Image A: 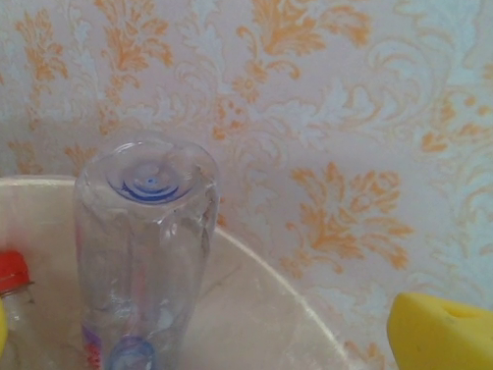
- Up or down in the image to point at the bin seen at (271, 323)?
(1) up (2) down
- 2
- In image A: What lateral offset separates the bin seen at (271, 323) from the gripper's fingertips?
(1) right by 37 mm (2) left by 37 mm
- 1
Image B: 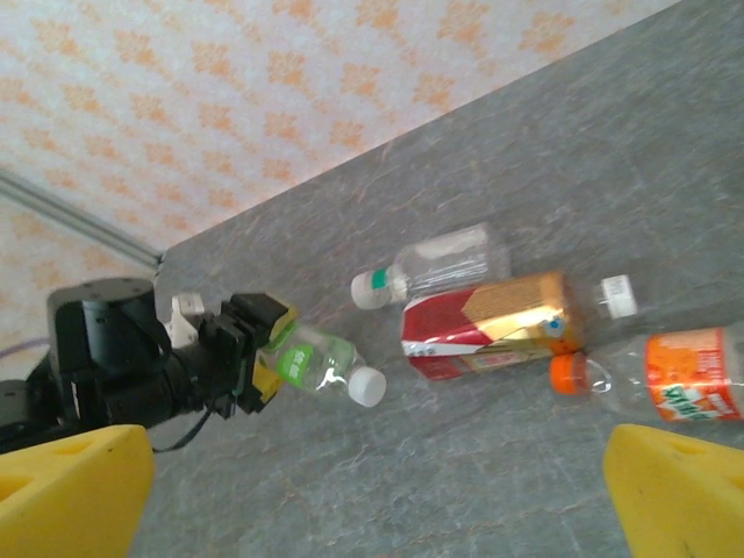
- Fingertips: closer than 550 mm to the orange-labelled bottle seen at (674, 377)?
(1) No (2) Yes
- 2
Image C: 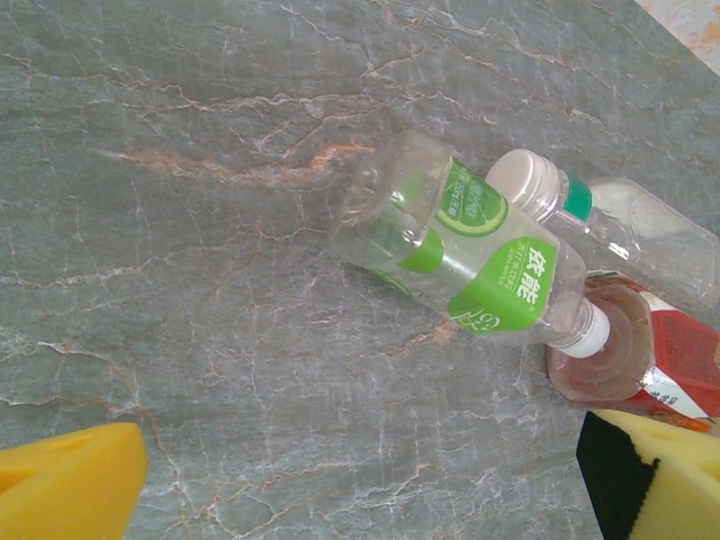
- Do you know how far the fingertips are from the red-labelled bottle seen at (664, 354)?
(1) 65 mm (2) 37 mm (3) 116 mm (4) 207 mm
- 4
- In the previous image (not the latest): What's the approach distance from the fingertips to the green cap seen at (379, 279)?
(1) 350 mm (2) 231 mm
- 1
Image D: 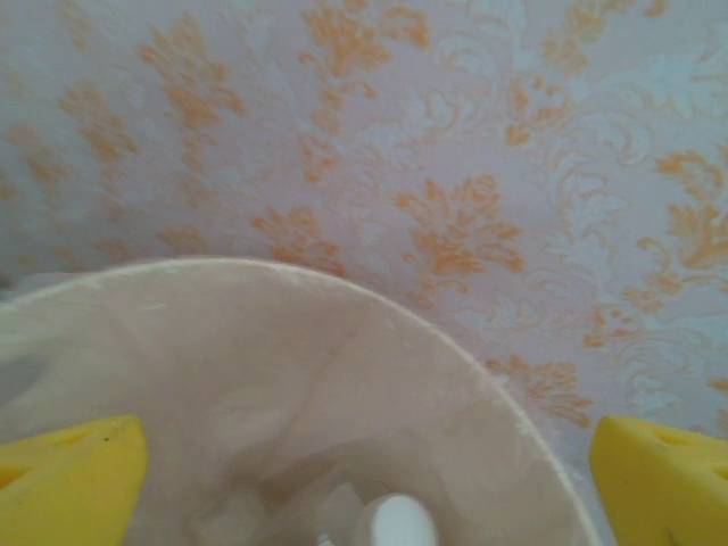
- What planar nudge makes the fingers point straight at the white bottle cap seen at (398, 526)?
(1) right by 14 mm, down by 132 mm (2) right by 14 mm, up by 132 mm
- 1
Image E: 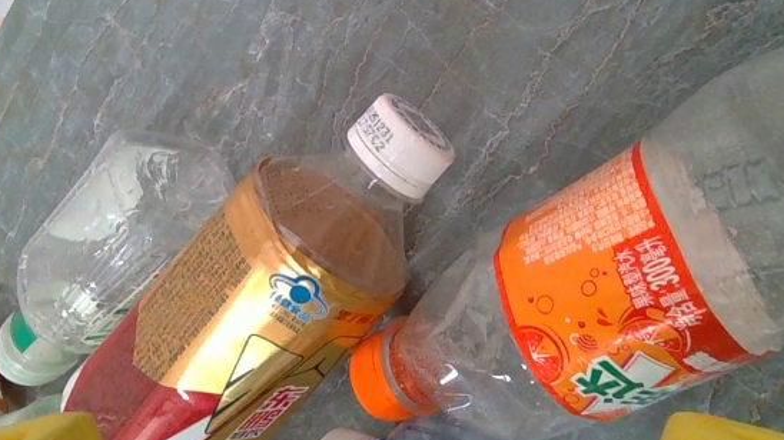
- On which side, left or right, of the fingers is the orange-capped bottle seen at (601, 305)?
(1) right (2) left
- 1
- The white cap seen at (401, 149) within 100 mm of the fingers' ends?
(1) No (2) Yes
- 2
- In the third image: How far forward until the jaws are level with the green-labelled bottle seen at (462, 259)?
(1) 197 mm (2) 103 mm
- 2
